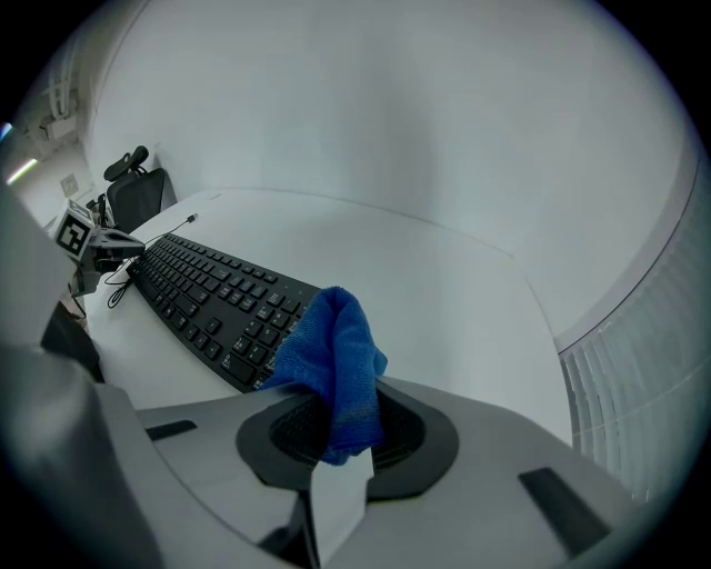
Q1. What is the depth value of the cloth (cm)? No need to be exact. Answer in a sentence. Not visible? Then just say N/A.
A1. It's roughly 10 cm from the lens.

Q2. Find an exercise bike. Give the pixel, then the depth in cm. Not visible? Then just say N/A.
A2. N/A

Q3. Depth of the spot at (362, 289) from the viewer (cm)? No need to be exact. Tell me briefly.
A3. Looks like 23 cm.

Q4. Please estimate how far the spot at (379, 206) lies from the spot at (326, 391). Measure in cm. No need to be exact. Tell me briefly.
A4. Close to 44 cm.

